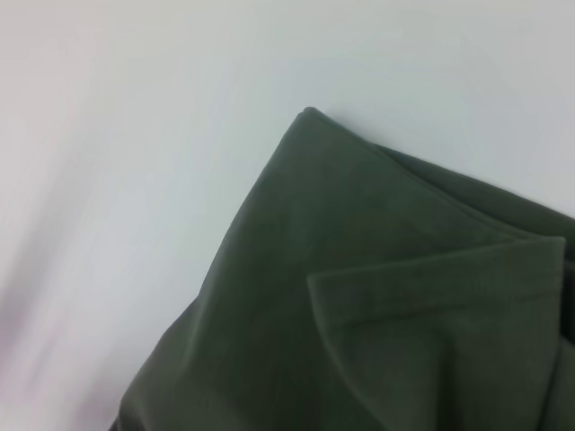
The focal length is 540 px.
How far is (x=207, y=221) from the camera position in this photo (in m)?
0.336

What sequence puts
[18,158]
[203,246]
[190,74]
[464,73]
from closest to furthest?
[464,73]
[203,246]
[190,74]
[18,158]

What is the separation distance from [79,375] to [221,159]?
0.560 ft

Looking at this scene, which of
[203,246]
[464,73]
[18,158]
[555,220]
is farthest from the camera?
[18,158]

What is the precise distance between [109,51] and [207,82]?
0.124m

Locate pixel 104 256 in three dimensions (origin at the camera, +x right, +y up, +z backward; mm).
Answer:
(-132, -28, -383)

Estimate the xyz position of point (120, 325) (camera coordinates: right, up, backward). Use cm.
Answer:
(-11.2, -7.1, -35.6)

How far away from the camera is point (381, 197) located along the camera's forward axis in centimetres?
27.2

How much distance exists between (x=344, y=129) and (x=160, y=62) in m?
0.189

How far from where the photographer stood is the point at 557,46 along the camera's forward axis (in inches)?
10.31

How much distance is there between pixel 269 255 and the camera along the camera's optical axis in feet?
0.895

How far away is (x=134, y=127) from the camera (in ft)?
1.337

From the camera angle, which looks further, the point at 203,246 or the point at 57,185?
the point at 57,185

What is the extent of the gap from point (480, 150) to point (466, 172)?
1.3 cm

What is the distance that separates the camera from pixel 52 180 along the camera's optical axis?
43.9 centimetres

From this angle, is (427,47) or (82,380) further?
(82,380)

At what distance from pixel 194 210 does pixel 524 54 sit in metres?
0.206

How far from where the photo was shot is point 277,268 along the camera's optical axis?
10.62 inches

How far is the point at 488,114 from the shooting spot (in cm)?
26.8

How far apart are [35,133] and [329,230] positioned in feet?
1.043

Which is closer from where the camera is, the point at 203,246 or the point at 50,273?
the point at 203,246

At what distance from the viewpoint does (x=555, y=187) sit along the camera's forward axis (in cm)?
24.2

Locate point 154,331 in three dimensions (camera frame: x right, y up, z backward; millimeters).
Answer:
(-85, -71, -337)
